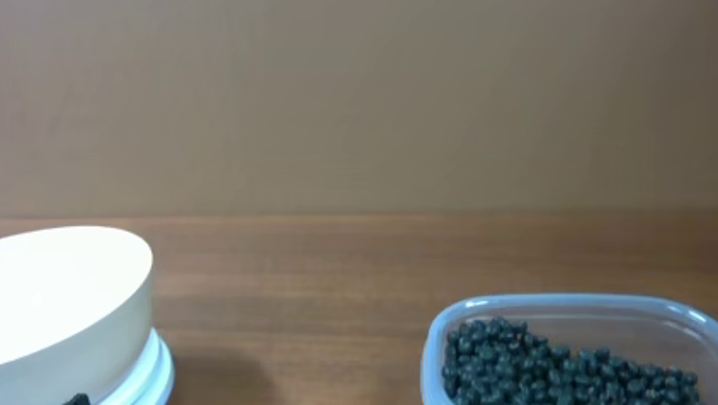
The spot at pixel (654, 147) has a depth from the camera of 57.7 centimetres.
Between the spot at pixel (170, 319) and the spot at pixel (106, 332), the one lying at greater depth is the spot at pixel (170, 319).
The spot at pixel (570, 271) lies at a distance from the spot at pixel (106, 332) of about 38.5 centimetres.
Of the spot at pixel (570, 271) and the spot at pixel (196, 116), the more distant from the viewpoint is the spot at pixel (196, 116).
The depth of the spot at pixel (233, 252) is 57.5 centimetres.
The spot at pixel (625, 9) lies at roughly 53.2 centimetres from the camera.
